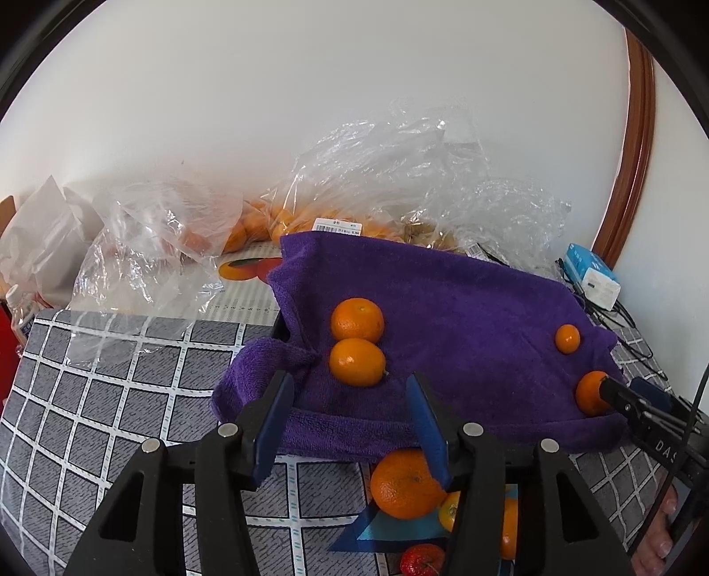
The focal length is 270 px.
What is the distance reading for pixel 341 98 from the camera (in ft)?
0.94

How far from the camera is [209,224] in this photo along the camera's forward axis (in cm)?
23.4

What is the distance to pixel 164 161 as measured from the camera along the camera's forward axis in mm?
303

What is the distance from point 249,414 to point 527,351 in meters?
0.25

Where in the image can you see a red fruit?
(421, 559)

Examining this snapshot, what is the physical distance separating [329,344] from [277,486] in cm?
10.8

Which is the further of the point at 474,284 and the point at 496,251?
the point at 496,251

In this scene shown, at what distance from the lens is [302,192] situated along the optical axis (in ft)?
1.01

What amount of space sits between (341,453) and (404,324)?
12.7cm

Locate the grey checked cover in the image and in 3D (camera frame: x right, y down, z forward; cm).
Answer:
(132, 398), at (-15.0, 6.3, 13.6)

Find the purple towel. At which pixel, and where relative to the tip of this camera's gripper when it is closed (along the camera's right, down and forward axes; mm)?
(465, 301), offset (122, -41, 139)

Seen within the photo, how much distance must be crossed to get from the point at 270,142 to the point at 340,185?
0.12 m

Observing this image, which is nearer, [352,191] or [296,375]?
[296,375]

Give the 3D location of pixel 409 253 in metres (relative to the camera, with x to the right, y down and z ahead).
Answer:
(0.062, -0.056, 0.275)

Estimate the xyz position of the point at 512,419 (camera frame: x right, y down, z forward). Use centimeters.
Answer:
(12.0, 8.3, 16.3)

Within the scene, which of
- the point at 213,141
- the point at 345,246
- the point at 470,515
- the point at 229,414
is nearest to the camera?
the point at 470,515

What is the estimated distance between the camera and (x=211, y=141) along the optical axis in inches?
11.86

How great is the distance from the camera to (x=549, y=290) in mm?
275

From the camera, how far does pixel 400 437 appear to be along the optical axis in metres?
0.12

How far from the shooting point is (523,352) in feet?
0.71
